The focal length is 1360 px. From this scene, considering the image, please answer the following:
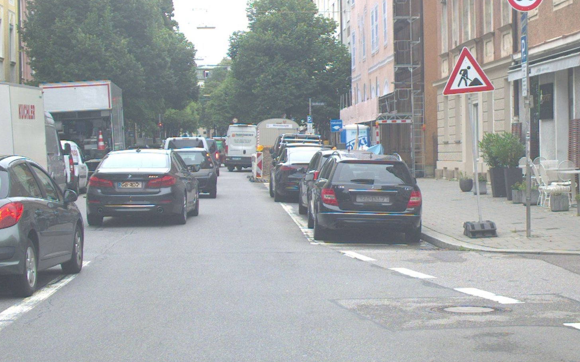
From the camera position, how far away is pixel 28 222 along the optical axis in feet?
44.8

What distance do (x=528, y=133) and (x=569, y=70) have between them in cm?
456

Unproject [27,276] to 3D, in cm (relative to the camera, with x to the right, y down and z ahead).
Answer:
(-260, 95, 1357)

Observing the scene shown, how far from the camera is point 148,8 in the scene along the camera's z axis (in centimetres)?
6748

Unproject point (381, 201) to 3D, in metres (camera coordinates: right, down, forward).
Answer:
(1.45, 0.33, 21.61)

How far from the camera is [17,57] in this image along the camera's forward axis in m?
67.7

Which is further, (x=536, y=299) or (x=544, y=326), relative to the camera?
(x=536, y=299)

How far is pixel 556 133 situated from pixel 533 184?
5.24 metres

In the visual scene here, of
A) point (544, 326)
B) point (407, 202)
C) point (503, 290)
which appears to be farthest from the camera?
point (407, 202)

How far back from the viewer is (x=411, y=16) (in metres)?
56.6

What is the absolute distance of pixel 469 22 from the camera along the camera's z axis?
49500mm

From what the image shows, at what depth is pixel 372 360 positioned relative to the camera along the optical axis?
974 centimetres

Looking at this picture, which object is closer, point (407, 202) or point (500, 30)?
point (407, 202)

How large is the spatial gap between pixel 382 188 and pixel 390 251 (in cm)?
182

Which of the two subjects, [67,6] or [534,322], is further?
[67,6]

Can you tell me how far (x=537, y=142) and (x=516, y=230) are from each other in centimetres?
1624

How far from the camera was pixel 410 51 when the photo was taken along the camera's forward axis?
66.3 m

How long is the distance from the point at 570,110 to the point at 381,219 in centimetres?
1406

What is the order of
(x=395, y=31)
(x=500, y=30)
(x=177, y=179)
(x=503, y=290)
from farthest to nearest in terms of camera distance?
1. (x=395, y=31)
2. (x=500, y=30)
3. (x=177, y=179)
4. (x=503, y=290)

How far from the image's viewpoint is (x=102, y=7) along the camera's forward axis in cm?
6813

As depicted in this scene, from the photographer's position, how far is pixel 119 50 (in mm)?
65319

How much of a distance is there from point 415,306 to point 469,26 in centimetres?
3784

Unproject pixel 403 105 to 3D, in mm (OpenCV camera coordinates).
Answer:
(5710, -3798, 68700)
